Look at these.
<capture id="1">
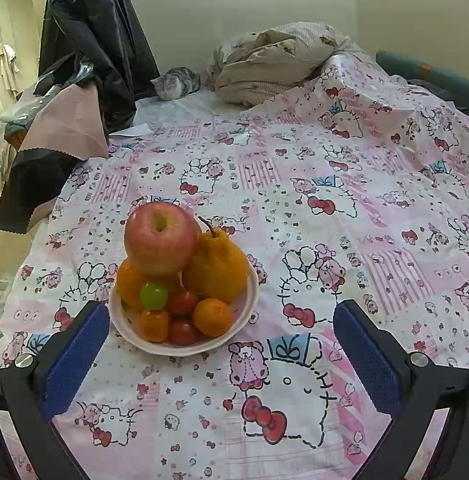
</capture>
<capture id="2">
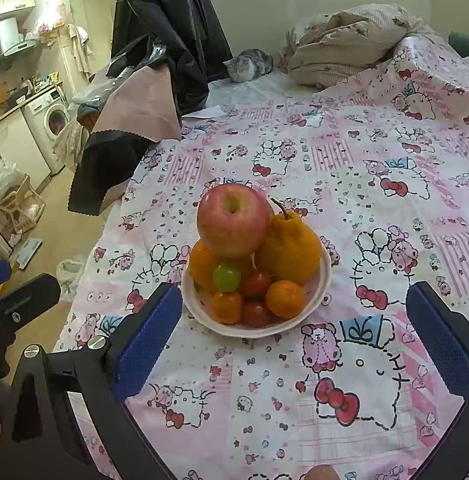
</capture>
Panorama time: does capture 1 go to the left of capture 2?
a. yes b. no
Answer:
b
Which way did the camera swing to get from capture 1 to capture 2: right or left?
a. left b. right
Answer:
a
